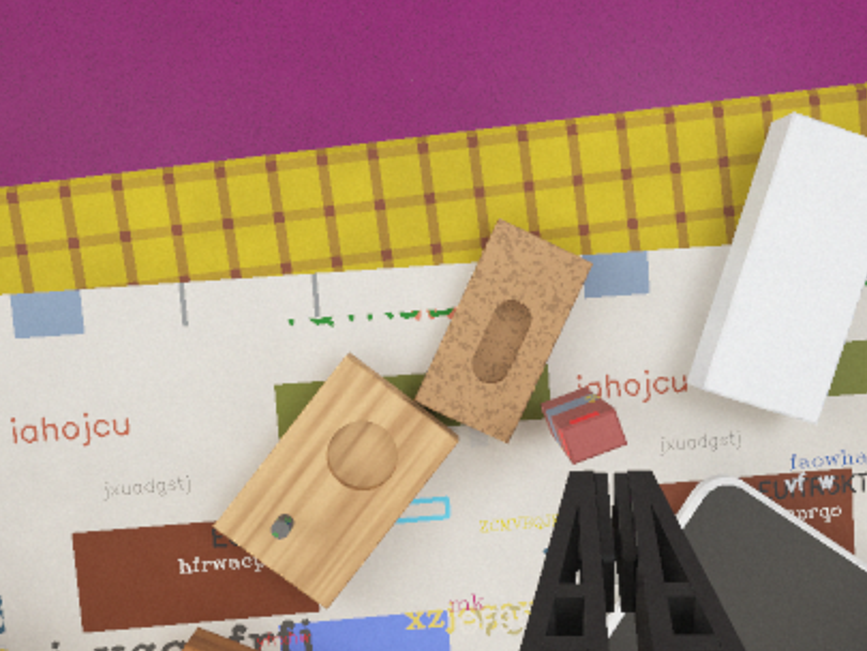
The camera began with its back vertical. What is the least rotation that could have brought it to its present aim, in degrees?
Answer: 88 degrees
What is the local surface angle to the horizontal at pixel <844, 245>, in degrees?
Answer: 0 degrees
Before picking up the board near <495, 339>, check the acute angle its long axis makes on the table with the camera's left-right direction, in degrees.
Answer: 65 degrees
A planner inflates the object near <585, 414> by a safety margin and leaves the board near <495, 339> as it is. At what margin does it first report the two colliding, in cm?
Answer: 0.4 cm
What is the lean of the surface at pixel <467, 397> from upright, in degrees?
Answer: 90 degrees
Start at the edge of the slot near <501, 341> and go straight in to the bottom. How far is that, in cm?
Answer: 0.6 cm
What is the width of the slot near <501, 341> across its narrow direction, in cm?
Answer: 1.2 cm
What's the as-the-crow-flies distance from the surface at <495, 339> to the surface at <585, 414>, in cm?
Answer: 5.3 cm
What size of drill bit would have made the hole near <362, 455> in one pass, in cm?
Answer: 2.1 cm
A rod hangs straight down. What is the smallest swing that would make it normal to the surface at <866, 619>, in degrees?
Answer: 0 degrees
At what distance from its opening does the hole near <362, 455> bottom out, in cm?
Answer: 0.5 cm
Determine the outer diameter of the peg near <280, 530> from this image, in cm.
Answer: 0.5 cm
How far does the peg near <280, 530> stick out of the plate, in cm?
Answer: 0.9 cm
